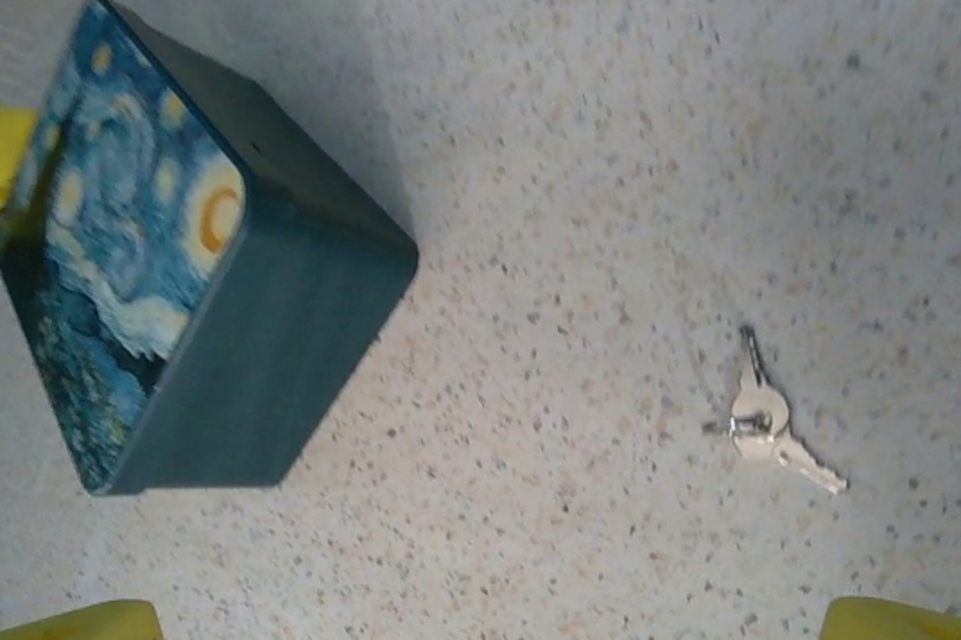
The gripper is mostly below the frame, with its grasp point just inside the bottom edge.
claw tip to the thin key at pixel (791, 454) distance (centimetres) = 11
